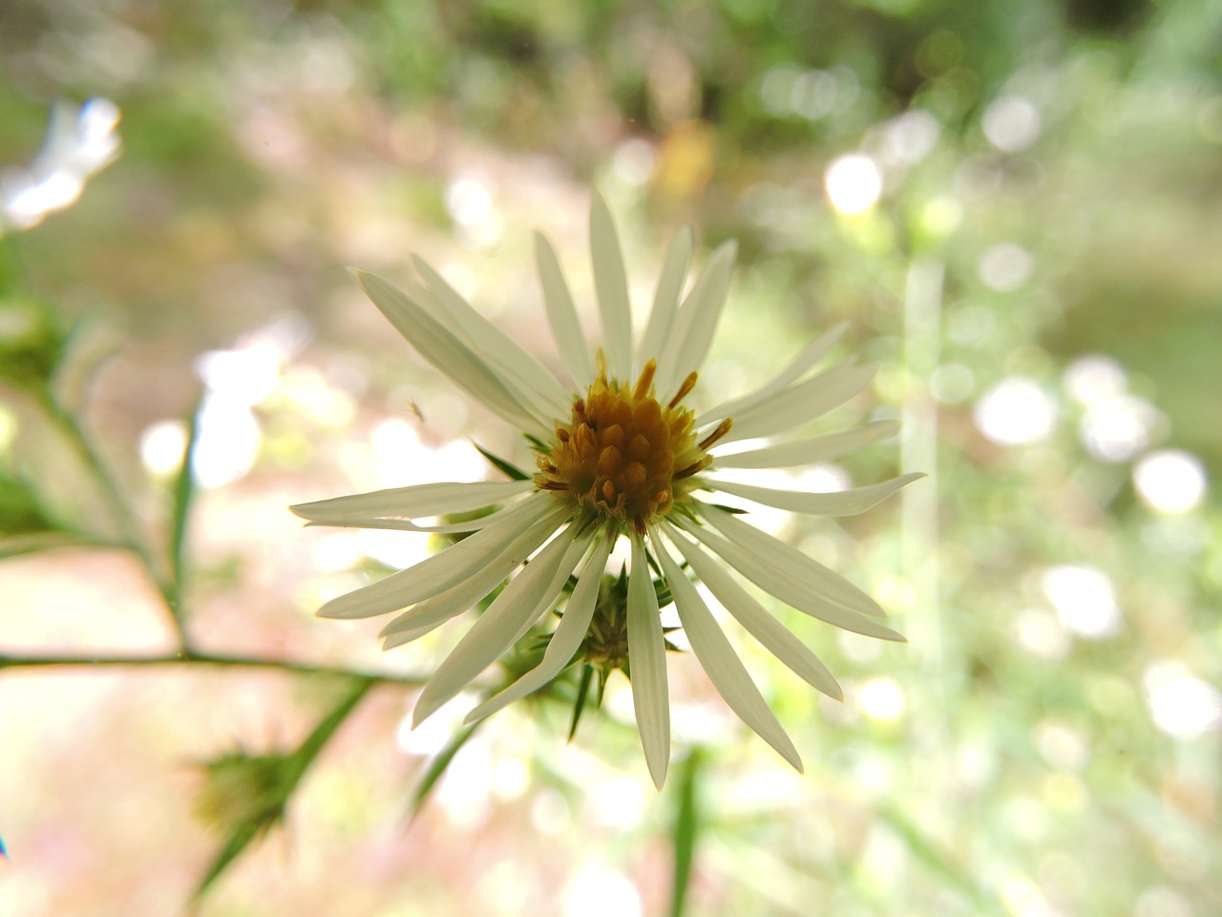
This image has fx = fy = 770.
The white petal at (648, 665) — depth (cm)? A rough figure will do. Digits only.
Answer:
2
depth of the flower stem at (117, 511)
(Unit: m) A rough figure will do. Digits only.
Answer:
0.03
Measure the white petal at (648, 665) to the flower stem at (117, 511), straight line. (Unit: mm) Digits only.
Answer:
23
